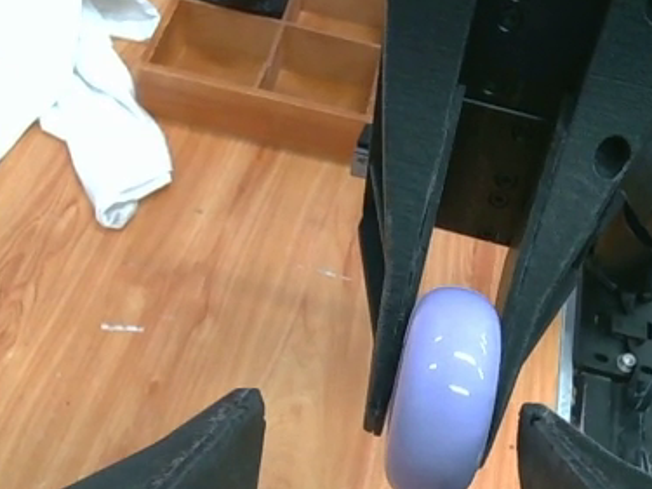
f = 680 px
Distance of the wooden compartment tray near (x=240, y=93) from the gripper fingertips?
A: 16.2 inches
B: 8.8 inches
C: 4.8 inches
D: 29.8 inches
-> A
